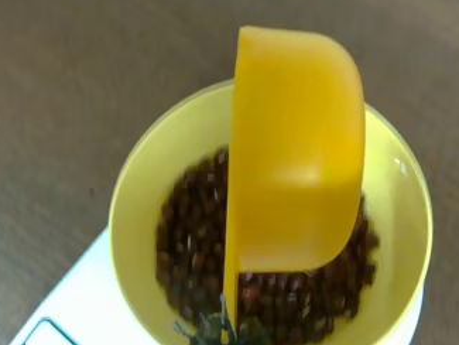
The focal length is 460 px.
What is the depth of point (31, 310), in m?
0.250
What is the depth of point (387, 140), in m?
0.175
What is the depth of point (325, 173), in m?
0.109
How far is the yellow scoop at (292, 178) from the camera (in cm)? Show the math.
Real span: about 3.3 cm
Endpoints: (229, 174), (360, 183)
Span in the image = sqrt((360 - 229)^2 + (183 - 174)^2) = 131 px
Depth = focal length * real span / span in the image = 460 * 3.3 / 131 = 11.6 cm
